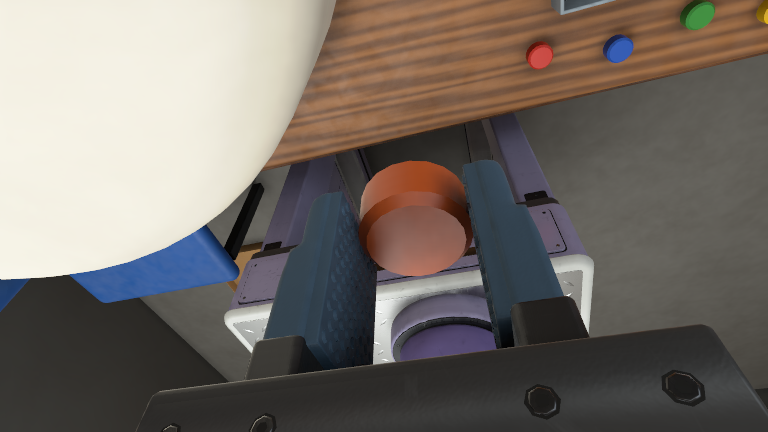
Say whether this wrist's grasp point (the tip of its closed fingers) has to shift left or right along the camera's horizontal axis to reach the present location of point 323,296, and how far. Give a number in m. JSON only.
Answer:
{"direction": "left", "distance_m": 0.024}

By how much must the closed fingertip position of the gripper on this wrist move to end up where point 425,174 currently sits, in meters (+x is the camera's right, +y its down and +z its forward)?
(0.002, -0.015, -0.010)

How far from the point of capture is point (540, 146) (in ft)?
4.95

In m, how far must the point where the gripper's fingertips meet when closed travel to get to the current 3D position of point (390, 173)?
0.02

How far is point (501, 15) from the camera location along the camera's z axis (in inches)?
22.61

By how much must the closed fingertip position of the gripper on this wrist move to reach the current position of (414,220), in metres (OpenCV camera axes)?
(-0.001, -0.001, -0.013)

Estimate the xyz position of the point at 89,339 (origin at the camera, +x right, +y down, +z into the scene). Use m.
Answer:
(-1.359, 0.570, 1.863)

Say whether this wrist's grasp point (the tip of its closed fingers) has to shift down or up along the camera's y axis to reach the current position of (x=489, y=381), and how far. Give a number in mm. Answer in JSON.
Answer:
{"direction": "down", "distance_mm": 23}

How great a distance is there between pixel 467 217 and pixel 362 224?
1.24 inches

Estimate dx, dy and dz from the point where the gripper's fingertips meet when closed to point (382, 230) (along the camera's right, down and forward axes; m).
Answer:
(-0.010, 0.002, -0.010)

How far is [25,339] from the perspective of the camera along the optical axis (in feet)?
5.27

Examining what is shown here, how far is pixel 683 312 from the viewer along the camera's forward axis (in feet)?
7.02

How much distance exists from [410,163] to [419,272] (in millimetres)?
36

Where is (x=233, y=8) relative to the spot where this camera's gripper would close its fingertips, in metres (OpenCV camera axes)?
(-0.118, -0.151, 0.159)

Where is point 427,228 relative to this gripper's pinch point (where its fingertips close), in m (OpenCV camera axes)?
(0.003, 0.001, -0.011)

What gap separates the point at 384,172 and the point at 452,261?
0.117ft

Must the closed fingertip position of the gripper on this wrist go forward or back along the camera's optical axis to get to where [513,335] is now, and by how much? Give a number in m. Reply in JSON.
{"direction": "back", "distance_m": 0.051}

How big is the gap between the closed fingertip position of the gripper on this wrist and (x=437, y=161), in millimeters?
1461

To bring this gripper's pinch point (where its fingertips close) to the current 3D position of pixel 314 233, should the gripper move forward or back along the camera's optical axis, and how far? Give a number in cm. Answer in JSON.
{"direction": "back", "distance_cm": 2.2}

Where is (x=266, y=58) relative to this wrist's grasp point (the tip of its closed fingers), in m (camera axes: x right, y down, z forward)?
(-0.107, -0.132, 0.201)
